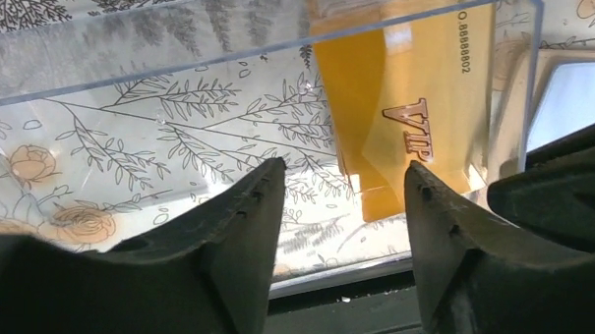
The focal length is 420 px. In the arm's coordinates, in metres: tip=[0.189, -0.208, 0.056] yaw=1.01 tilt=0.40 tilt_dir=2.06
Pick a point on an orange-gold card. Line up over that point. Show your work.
Orange-gold card: pixel (405, 73)
Where the gripper would land: (340, 162)
Offset right in the image ≈ 0.021 m
Offset up in the image ≈ 0.034 m
Image right, in the arm's axes = (cos(yaw), sin(yaw)) = (cos(1.01), sin(1.01)) = (0.532, 0.847)
Image up, in the arm's axes = (-sin(yaw), cos(yaw)) = (-0.847, 0.532)
Move = offset right × image right + offset up × image up = 0.021 × (0.532, 0.847) + 0.034 × (-0.847, 0.532) = (-0.018, 0.036) m
Target = tip + move = (0.189, -0.208) + (-0.018, 0.036) = (0.171, -0.172) m
Distance to move = √((-0.018)² + 0.036²) = 0.040 m
Lined up to begin with (within 0.02 m)? 0.040 ≥ 0.02, so no
